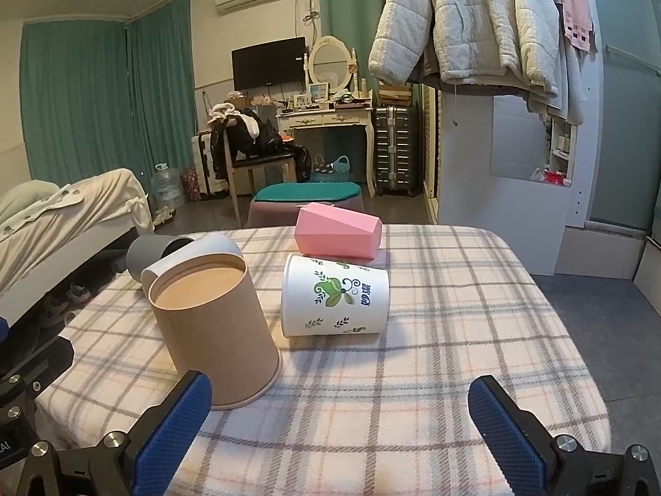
(1) A list sorted from nearest to farthest from the camera puts the printed paper cup seen at column 325, row 296 before the pink block seen at column 325, row 230. Is that order correct or wrong?
Solution: Correct
(2) If the brown cup seen at column 206, row 305 is going to bump into the printed paper cup seen at column 325, row 296 by moving sideways, it has to move which way in the picture, right or left?
Solution: Right
(3) If a vertical line swept across the image from left to right, which would it hit last: the pink block seen at column 325, row 230 or the brown cup seen at column 206, row 305?
Solution: The pink block
